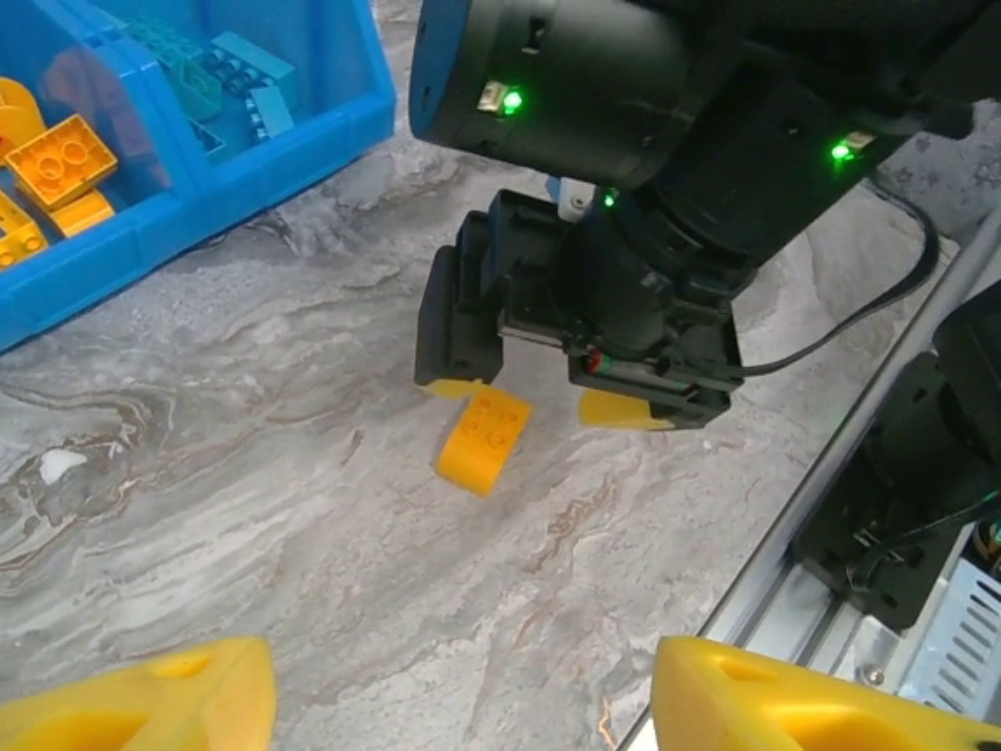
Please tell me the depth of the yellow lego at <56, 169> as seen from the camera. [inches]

15.1 in

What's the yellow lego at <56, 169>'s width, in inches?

2.0 in

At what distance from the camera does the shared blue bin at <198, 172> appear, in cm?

37.4 cm

